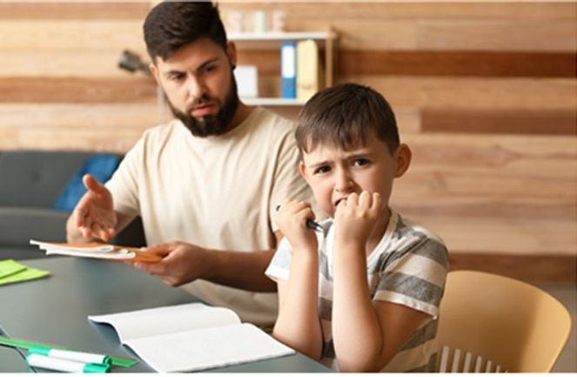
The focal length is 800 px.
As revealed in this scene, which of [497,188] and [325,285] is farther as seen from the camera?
[497,188]

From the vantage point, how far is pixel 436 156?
4.88 m

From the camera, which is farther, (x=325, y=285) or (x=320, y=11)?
(x=320, y=11)

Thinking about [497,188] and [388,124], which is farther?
[497,188]

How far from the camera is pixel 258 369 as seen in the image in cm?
119

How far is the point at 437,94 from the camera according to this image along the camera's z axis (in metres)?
4.84

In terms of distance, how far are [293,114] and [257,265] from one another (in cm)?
305

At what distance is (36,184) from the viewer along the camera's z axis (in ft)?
16.2

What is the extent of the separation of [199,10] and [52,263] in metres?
0.73

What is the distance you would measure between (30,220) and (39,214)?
0.07 meters

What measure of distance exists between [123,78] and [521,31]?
249 cm

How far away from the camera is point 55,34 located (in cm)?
517

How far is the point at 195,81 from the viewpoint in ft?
6.81

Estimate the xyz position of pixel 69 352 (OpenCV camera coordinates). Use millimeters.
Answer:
(-331, 247, 1206)

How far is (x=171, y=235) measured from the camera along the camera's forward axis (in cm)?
216

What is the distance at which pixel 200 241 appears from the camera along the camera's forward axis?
6.98 ft

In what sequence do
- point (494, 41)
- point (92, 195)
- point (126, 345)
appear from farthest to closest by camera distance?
point (494, 41) > point (92, 195) > point (126, 345)

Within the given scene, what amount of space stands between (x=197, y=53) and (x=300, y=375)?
1.13m

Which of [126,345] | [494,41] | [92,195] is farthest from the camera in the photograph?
[494,41]

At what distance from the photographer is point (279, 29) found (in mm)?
4797

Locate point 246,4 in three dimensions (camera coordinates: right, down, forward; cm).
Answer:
(-26, -113, 494)

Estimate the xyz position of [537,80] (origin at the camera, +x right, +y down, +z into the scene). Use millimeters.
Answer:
(1494, -648, 4801)

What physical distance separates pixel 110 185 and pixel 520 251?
3.26m
